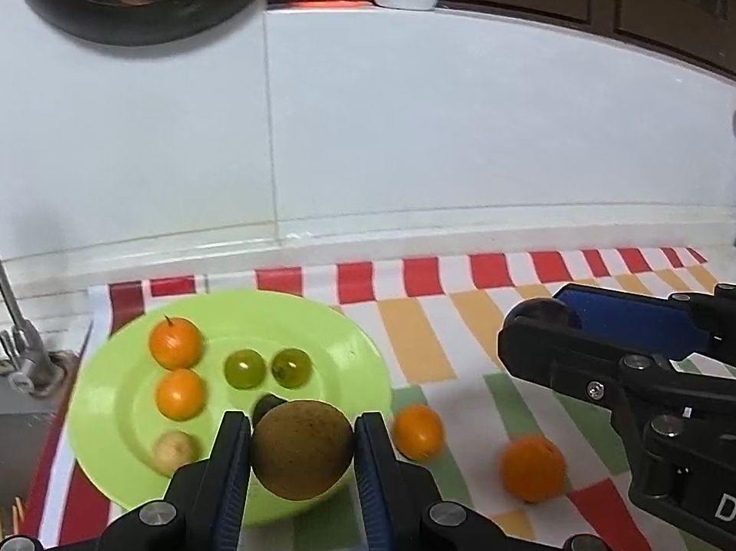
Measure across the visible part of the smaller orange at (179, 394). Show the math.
Actual size ≈ 3.2 cm
Opposite edges: (155, 394), (204, 394)
Size in the image = 204 − 155 = 49 px
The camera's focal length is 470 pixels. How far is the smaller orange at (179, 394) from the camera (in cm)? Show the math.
Depth = focal length × actual size / size in the image = 470 × 3.2 / 49 = 30.7 cm
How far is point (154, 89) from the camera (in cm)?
33.3
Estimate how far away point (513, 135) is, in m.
0.397
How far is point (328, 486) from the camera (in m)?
0.114
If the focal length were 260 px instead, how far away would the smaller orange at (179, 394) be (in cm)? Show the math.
Depth = focal length × actual size / size in the image = 260 × 3.2 / 49 = 17.0 cm
